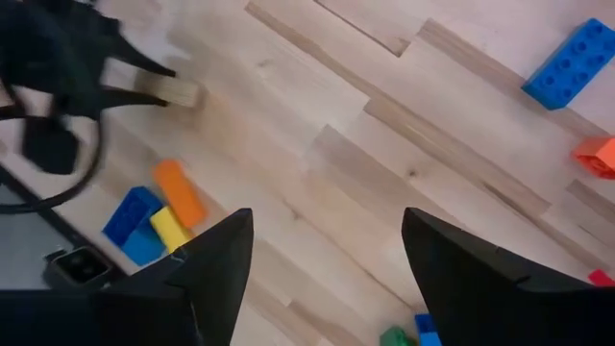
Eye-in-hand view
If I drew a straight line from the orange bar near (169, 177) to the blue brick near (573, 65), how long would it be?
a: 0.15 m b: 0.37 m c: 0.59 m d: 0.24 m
b

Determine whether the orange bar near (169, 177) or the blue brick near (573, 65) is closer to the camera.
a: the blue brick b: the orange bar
a

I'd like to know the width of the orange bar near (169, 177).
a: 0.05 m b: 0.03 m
b

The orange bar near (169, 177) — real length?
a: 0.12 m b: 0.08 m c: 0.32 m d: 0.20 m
b

